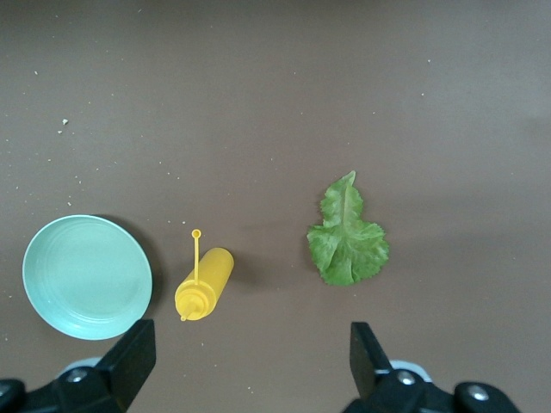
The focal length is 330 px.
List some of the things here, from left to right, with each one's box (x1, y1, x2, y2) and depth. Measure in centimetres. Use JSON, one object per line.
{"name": "turquoise plate", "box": [22, 215, 152, 340], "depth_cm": 51.9}
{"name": "yellow squeeze bottle", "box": [175, 229, 234, 321], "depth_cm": 36.2}
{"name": "green lettuce leaf", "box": [307, 171, 389, 286], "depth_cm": 49.8}

